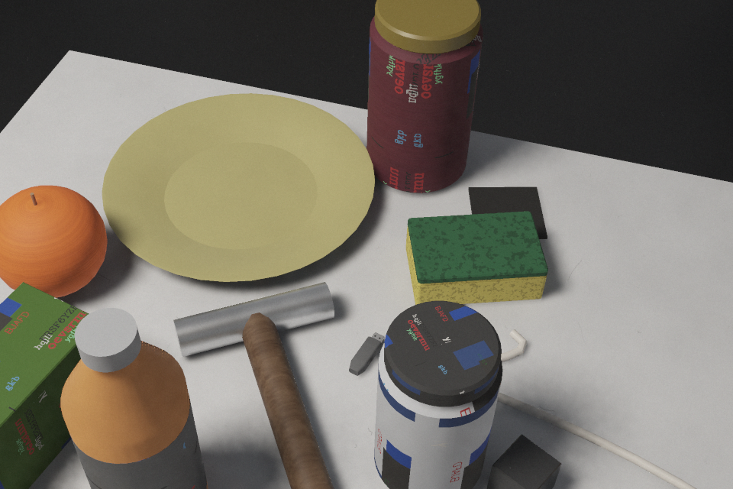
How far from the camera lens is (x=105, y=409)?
1.573 feet

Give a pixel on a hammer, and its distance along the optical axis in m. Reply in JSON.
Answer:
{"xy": [270, 367], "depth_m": 0.636}

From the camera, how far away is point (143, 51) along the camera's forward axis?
2.252 metres

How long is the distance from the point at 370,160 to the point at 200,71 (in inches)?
59.44

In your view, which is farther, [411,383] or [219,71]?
[219,71]

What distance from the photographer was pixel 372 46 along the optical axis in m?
0.708

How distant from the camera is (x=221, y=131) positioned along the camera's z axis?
820 millimetres

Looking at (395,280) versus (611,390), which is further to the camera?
(395,280)

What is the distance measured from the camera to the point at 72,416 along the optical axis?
49.0 centimetres

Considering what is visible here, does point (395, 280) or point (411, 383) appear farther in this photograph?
point (395, 280)

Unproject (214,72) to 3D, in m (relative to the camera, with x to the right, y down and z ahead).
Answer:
(-0.349, -0.396, 2.204)

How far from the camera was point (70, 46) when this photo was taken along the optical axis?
225.8 centimetres

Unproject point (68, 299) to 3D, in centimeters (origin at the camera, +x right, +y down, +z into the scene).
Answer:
(-21.9, 4.0, 70.4)

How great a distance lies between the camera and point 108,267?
0.726 m

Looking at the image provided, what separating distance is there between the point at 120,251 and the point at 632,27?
6.252ft

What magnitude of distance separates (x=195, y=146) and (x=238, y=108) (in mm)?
53

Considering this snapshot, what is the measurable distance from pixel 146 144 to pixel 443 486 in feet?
1.285

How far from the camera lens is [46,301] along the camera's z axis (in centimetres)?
61.0
